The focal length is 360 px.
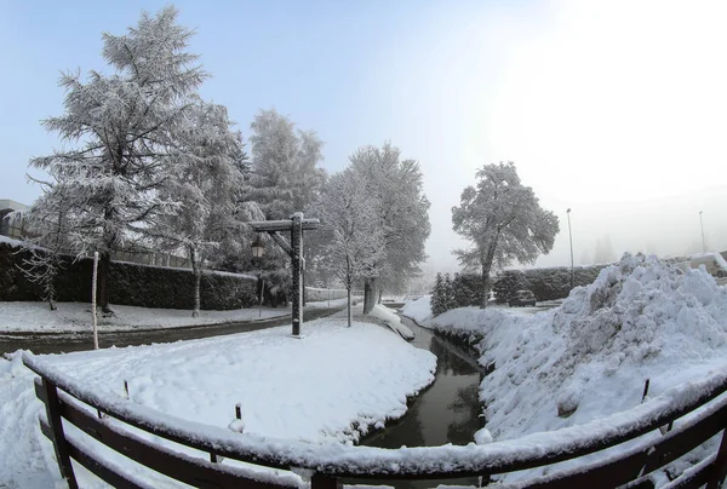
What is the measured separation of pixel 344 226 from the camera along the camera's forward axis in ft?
55.0

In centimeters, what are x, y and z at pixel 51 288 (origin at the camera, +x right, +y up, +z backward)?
(-1210, -171, -1414)

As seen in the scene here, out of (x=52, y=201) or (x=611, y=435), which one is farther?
(x=52, y=201)

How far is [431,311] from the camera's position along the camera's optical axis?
90.6ft

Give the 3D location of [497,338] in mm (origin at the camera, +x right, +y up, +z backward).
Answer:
(5223, -3663, -14227)

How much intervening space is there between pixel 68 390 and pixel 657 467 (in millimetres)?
3123

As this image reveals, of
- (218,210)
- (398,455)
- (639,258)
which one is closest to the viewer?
(398,455)

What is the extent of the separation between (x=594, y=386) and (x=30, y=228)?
61.0 ft

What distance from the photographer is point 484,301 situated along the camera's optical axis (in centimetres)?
2289

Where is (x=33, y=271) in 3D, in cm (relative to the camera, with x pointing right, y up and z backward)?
(-1295, -107, -1430)

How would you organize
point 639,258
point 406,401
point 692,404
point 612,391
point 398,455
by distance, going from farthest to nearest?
point 406,401 > point 639,258 > point 612,391 > point 692,404 > point 398,455

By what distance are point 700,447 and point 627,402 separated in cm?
118

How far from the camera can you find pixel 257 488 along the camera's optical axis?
1.35 m

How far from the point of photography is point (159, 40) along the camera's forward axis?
1587 cm

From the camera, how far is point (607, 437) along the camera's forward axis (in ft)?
4.59

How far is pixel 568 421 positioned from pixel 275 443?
4.87m

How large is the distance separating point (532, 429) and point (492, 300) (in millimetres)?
24670

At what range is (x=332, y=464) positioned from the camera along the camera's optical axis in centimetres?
118

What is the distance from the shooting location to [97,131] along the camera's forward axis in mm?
14898

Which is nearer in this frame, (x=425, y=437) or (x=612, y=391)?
(x=612, y=391)

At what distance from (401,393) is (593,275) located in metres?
24.7

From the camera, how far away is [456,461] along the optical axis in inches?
47.3

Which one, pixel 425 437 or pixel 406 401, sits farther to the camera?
pixel 406 401
